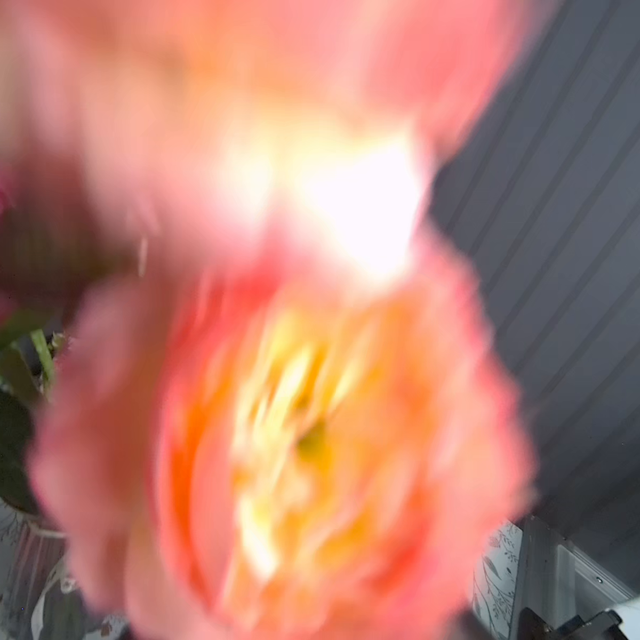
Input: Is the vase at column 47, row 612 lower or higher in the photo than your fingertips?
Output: The vase at column 47, row 612 is lower in the photo.
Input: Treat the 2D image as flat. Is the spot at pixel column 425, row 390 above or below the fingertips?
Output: In the 2D image, the spot at pixel column 425, row 390 is above the fingertips.
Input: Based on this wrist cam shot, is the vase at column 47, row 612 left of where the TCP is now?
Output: yes
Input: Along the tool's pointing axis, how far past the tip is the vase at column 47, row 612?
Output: Around 106 mm to go.
